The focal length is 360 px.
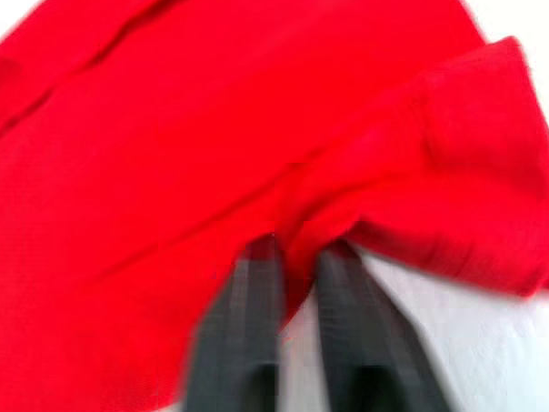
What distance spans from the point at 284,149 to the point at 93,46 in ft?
0.316

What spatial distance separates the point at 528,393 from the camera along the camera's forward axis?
0.259 ft

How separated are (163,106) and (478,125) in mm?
98

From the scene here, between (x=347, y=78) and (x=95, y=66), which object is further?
(x=95, y=66)

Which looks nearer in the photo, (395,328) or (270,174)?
(395,328)

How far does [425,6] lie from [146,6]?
3.99 inches

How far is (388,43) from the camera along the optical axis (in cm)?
9.7

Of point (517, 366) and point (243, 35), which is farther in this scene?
point (243, 35)

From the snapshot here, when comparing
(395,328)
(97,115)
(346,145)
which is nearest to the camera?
(395,328)

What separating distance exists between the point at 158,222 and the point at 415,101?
86 millimetres

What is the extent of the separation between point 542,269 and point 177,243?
0.097m

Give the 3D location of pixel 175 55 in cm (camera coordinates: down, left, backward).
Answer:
(-5.5, 3.6, -13.0)

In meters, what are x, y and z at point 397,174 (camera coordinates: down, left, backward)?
(-0.008, -0.030, -0.087)

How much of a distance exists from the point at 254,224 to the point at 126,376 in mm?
63

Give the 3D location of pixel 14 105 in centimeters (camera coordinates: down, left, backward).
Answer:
(-4.3, 11.2, -15.1)

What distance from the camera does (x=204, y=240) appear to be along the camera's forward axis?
0.112m

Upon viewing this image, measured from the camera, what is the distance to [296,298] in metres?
0.089

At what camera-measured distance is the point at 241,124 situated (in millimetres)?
111

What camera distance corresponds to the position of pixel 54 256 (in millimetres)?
134

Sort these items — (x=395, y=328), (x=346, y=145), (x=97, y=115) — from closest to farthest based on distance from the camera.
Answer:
(x=395, y=328) < (x=346, y=145) < (x=97, y=115)

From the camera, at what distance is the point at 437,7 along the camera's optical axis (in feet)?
0.312

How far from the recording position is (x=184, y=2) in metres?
0.133

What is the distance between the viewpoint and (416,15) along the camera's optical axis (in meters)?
0.096
